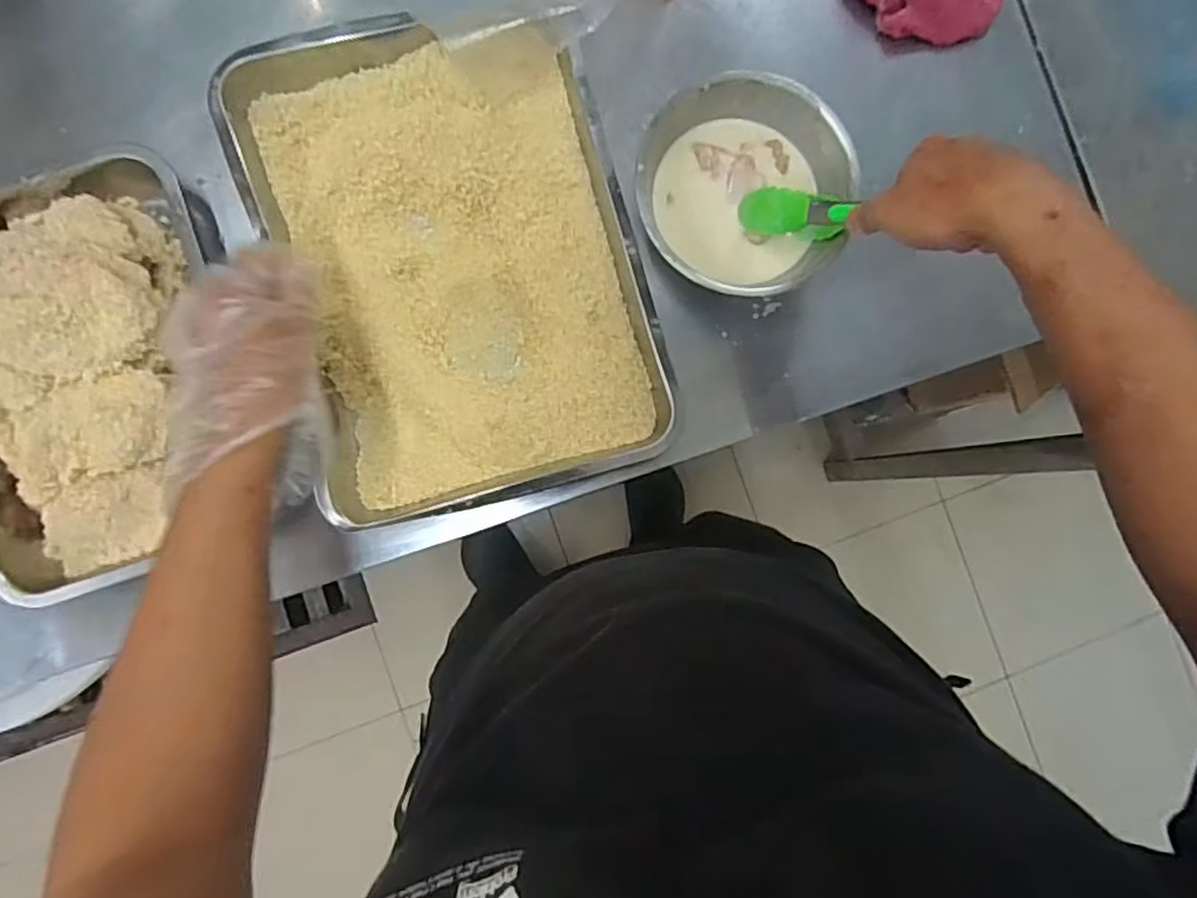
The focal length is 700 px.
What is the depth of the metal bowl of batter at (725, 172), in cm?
56.5
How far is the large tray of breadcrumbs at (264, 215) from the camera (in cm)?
56.4
